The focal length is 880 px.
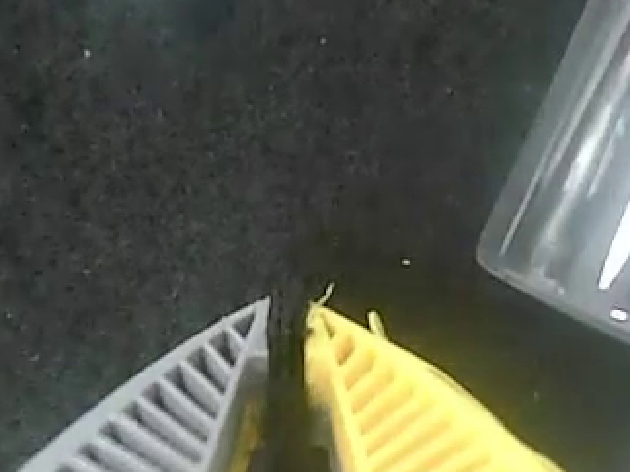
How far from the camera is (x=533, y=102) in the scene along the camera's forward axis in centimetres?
12.9

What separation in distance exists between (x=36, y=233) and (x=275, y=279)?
41mm

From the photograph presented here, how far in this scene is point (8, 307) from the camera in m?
0.148

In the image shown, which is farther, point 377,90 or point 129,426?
point 377,90

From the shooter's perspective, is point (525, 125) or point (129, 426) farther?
point (525, 125)

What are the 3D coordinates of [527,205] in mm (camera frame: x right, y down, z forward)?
(31, -4, 128)

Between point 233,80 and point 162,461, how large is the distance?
6.5 cm

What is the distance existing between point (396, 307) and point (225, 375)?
1.28 inches

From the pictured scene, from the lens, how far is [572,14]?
0.128m

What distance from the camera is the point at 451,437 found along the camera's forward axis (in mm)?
100

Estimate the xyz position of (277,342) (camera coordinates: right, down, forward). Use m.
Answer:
(-0.006, 0.016, 0.137)

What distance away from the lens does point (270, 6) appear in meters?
0.139

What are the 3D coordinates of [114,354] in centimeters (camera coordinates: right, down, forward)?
(-3.2, 1.9, 14.4)

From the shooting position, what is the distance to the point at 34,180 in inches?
5.78

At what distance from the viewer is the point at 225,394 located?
0.355 feet

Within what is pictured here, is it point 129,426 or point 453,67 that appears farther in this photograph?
point 453,67

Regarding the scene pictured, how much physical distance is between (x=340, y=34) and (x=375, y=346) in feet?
0.164

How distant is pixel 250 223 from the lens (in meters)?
0.139

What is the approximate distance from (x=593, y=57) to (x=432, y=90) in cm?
2.4

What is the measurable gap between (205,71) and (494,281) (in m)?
0.056

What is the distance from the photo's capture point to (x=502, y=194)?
13.0 cm
